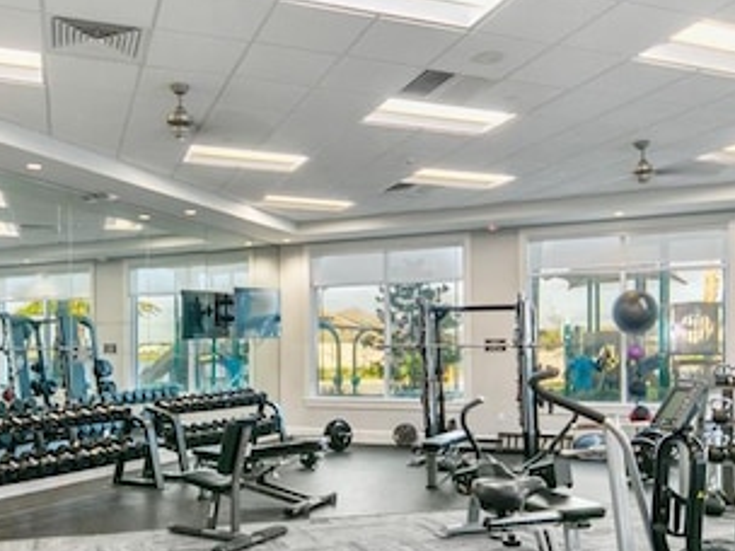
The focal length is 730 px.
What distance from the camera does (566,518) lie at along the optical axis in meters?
2.13

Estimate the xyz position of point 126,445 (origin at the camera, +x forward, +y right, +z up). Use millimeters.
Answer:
(6768, -2308, -1634)

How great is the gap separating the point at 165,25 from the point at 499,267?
20.9 ft

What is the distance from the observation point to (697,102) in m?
5.59

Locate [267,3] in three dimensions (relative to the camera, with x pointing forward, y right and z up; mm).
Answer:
(3882, -520, 1364)

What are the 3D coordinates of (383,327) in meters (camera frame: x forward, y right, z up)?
(10.23, 0.20, -0.75)

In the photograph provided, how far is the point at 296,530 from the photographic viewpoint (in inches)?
193

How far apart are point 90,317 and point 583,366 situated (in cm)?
593

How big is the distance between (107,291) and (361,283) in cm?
365

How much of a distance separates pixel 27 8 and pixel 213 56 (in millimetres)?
1068

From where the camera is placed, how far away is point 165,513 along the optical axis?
5419 mm

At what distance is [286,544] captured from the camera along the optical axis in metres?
4.52

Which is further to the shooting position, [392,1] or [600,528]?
[600,528]

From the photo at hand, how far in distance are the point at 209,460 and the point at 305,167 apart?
2926mm

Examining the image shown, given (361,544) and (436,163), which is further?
(436,163)

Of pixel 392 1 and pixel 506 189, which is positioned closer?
pixel 392 1

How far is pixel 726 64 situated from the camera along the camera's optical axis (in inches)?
197

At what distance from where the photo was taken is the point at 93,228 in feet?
25.4

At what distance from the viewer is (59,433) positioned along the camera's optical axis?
6.62 metres

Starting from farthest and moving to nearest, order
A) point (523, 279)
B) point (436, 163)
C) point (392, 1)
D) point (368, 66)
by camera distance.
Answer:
point (523, 279)
point (436, 163)
point (368, 66)
point (392, 1)

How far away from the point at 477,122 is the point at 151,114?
2541mm

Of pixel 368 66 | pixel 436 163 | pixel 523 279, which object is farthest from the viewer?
pixel 523 279

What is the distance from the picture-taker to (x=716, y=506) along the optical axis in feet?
7.94
